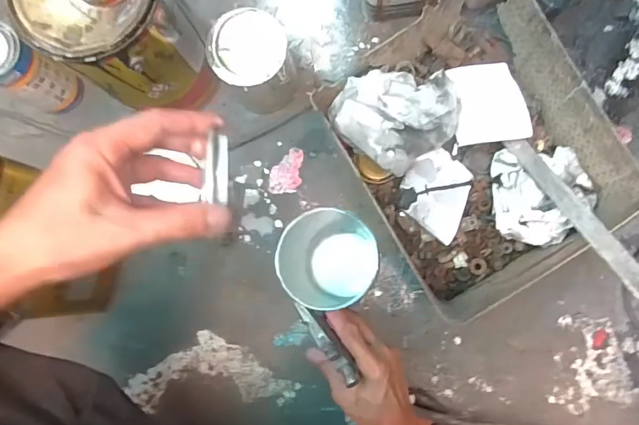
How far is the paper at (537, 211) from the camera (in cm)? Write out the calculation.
Edges: (492, 197), (596, 197)
Physical span ≈ 13.9 cm
Span in pixels = 596 - 492 = 104 px
Focal length ≈ 450 px
Depth = focal length × physical span / span in pixels = 450 × 13.9 / 104 = 60.1 cm
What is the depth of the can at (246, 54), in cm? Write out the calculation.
Edges: (255, 8), (256, 113)
Physical span ≈ 14.6 cm
Span in pixels = √((256 - 255)² + (113 - 8)²) = 105 px
Depth = focal length × physical span / span in pixels = 450 × 14.6 / 105 = 62.6 cm
